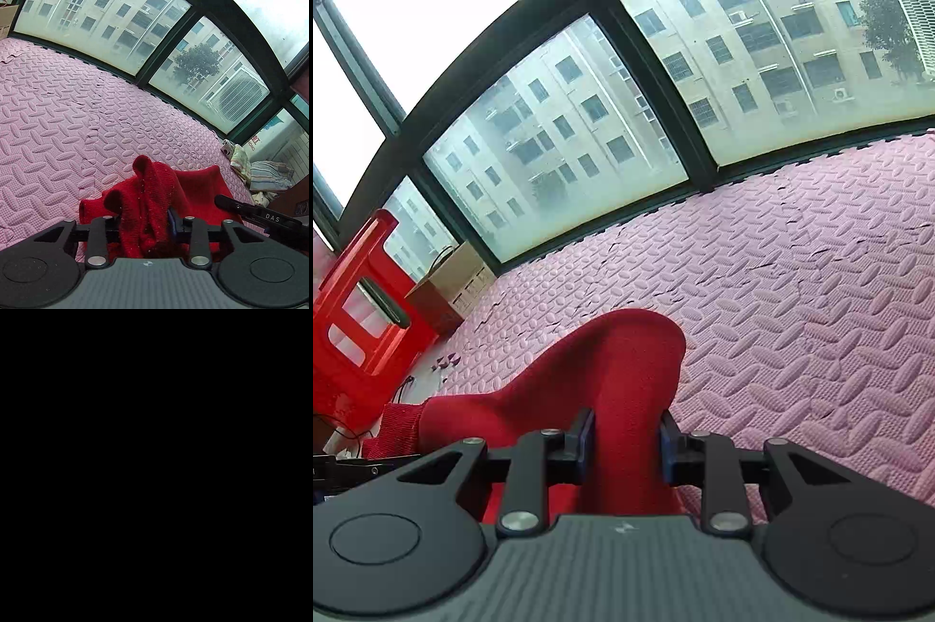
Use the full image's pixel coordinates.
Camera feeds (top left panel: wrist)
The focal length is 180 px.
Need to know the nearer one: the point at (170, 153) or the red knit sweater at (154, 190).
I'd say the red knit sweater at (154, 190).
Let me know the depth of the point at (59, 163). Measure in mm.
Roughly 229 millimeters from the viewpoint.
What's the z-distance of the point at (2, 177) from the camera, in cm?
15.7 centimeters.
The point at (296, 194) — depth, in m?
Maybe 0.506 meters.
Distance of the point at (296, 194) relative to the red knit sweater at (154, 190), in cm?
About 67.4 centimeters.
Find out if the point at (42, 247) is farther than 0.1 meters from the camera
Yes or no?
No.
